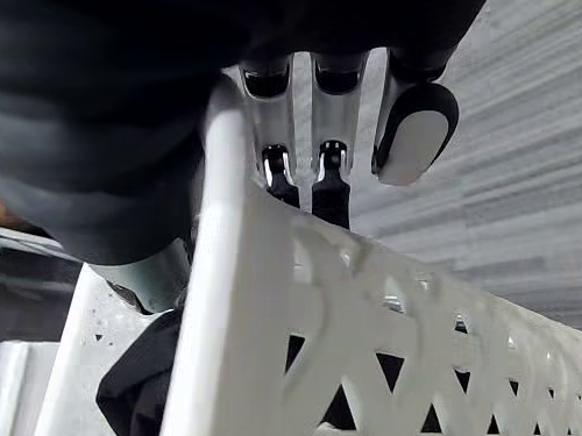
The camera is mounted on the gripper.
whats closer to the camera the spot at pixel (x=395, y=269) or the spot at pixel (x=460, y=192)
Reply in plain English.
Between the spot at pixel (x=460, y=192) and the spot at pixel (x=395, y=269), the nearer to the camera turns out to be the spot at pixel (x=395, y=269).
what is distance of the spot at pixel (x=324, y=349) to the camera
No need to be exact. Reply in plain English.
From where the picture was taken, the spot at pixel (x=324, y=349) is about 0.06 m away.
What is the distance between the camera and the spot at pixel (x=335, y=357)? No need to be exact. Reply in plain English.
The spot at pixel (x=335, y=357) lies at roughly 0.06 m from the camera.
